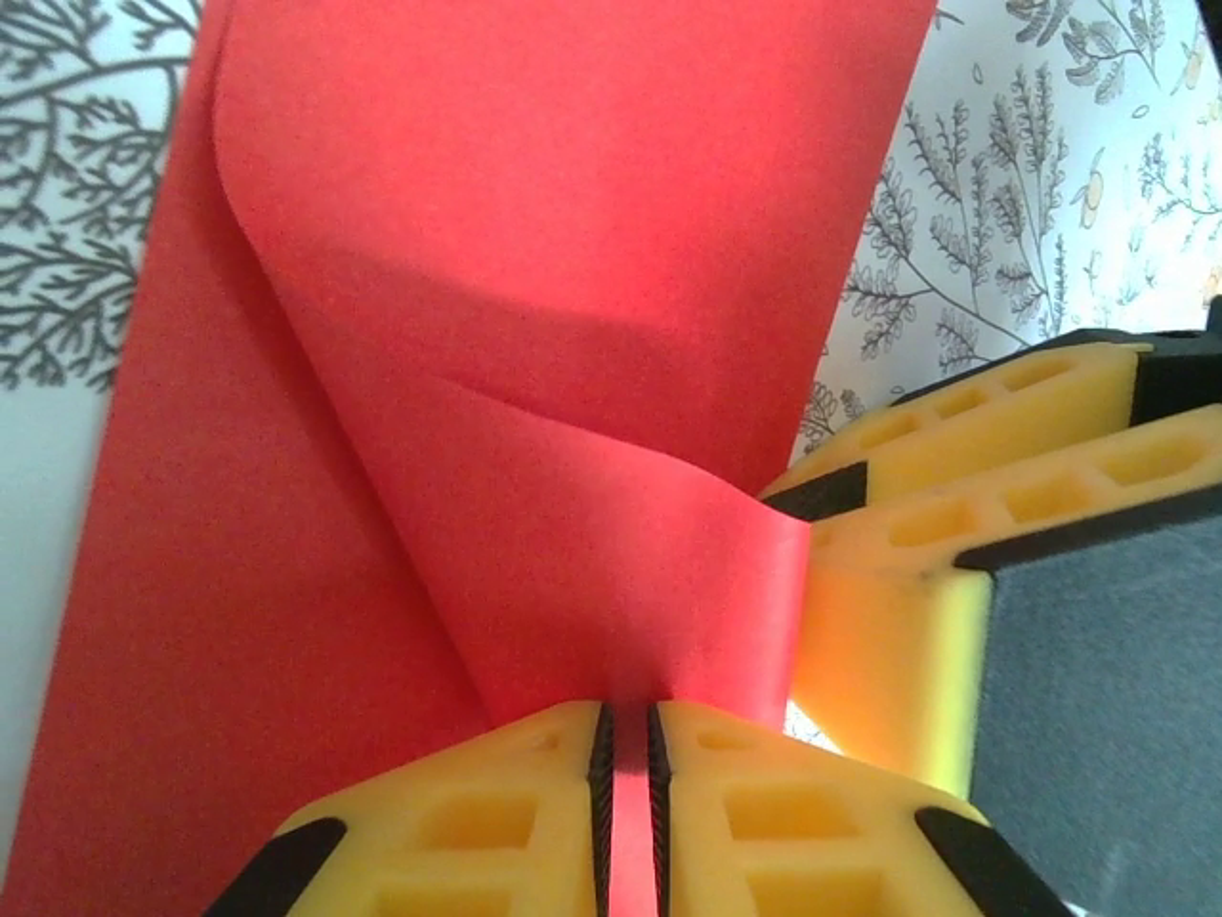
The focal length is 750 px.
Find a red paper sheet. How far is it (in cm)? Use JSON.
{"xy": [493, 266], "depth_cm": 8.3}
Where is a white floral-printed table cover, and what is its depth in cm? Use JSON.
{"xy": [1045, 205], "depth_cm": 16.8}
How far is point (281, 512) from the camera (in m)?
0.074
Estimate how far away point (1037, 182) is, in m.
0.164
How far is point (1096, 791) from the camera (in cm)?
7.9
